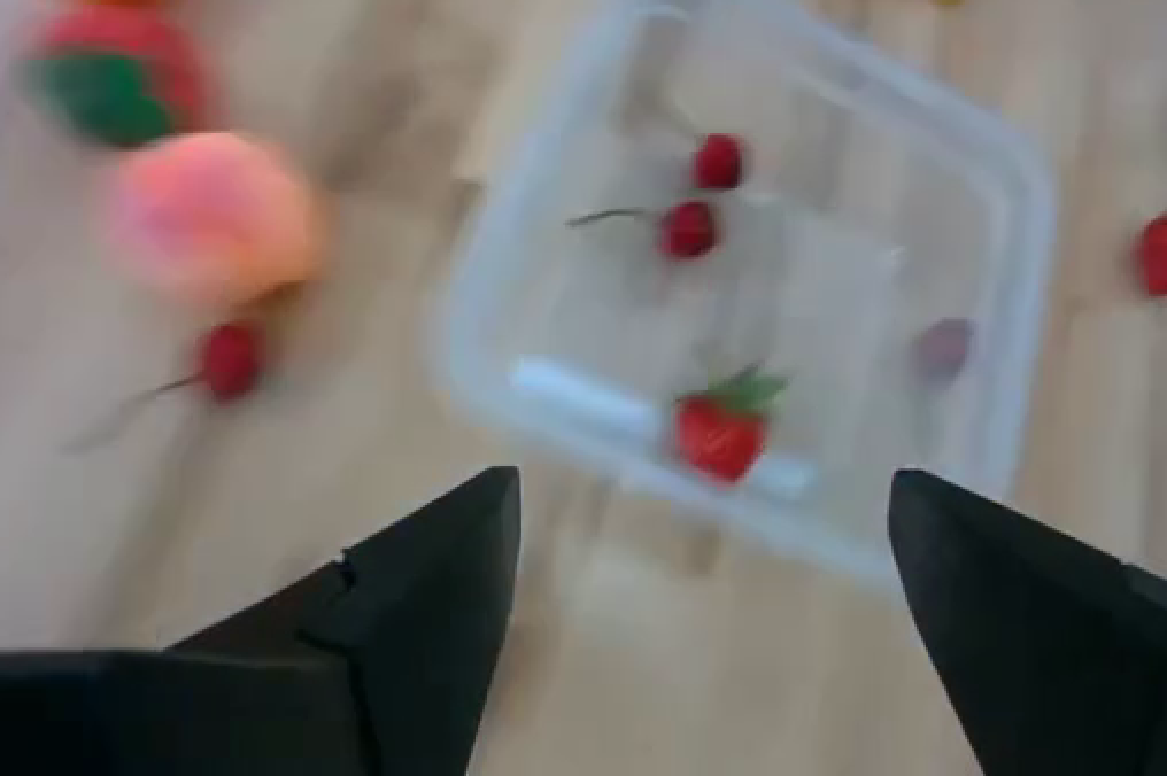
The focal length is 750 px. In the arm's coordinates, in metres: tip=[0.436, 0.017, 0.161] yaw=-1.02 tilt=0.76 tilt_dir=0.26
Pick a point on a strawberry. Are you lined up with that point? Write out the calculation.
Strawberry: pixel (720, 428)
Going straight down, the gripper lands at: (556, 589)
Error right in the image ~ 0.052 m
Error up in the image ~ 0.052 m
Image right, in the arm's axes = (cos(yaw), sin(yaw)) = (cos(-1.02), sin(-1.02)) = (0.523, -0.852)
Image up, in the arm's axes = (-sin(yaw), cos(yaw)) = (0.852, 0.523)
Move = error right * image right + error up * image up = 0.052 * (0.523, -0.852) + 0.052 * (0.852, 0.523) = (0.071, -0.017) m
Goal = tip + move = (0.436, 0.017) + (0.071, -0.017) = (0.507, 0.000) m
Length of the move = sqrt(0.071**2 + (-0.017)**2) = 0.073 m
Lined up (within 0.02 m)? 0.073 >= 0.02, so no
